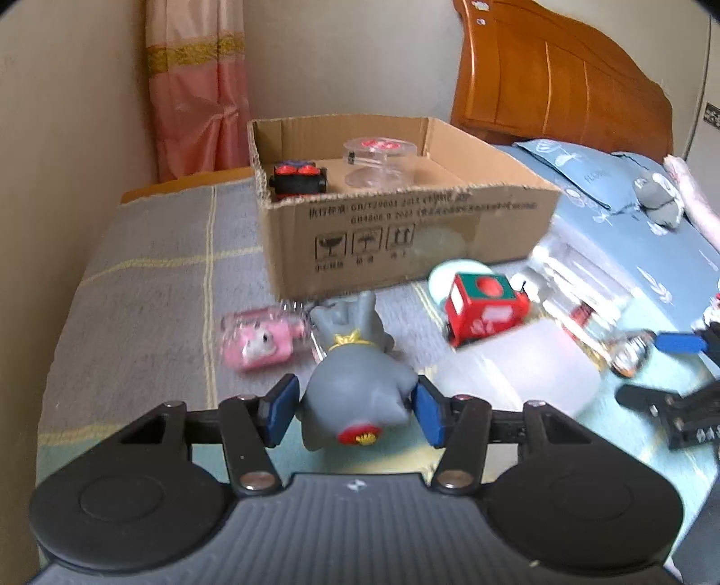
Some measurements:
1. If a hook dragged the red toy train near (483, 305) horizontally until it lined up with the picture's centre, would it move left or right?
left
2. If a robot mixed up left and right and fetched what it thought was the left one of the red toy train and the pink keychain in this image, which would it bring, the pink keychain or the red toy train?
the red toy train
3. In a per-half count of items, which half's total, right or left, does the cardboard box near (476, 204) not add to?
left
